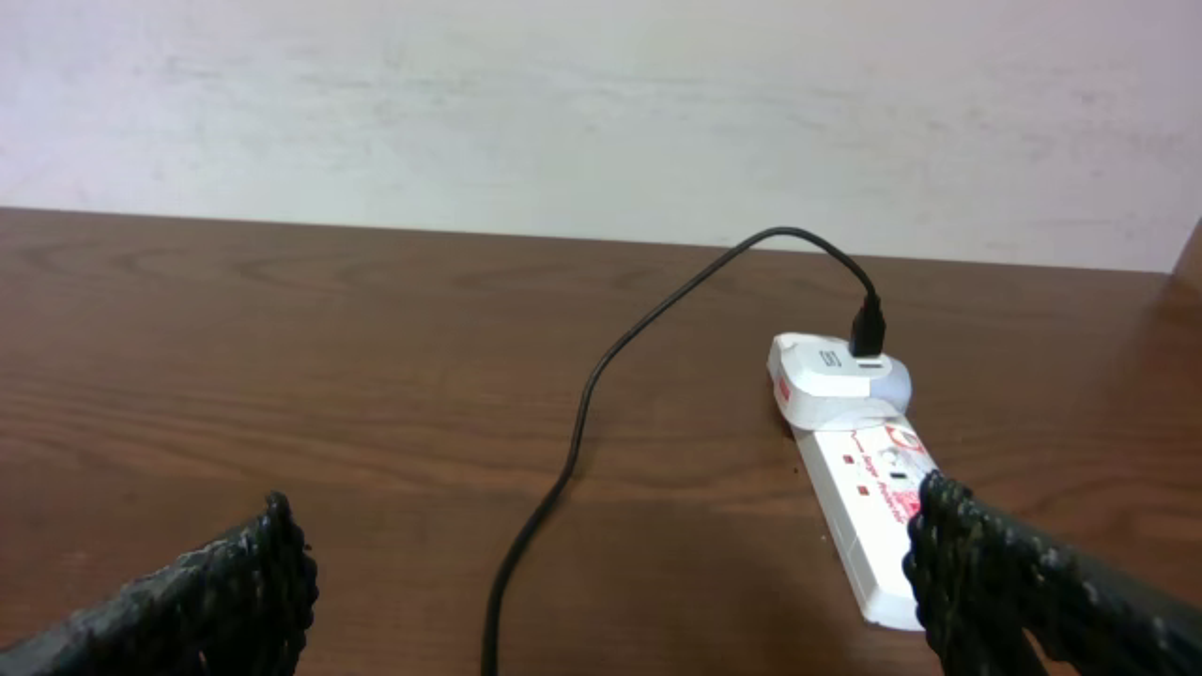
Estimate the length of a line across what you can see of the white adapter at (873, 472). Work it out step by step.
Real size ≈ 6.3 cm
Edge pixels: (818, 495), (924, 452)
Size in pixels = √((924 − 818)² + (495 − 452)²) = 114 px
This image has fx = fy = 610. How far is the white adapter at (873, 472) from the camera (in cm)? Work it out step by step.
Distance from the camera = focal length × real size ÷ size in pixels = 610 × 6.3 ÷ 114 = 33.7 cm
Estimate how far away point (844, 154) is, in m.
0.563
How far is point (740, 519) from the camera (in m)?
0.314
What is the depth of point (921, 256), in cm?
61.2
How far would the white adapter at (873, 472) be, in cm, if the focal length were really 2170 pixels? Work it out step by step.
Distance from the camera = focal length × real size ÷ size in pixels = 2170 × 6.3 ÷ 114 = 119.9 cm
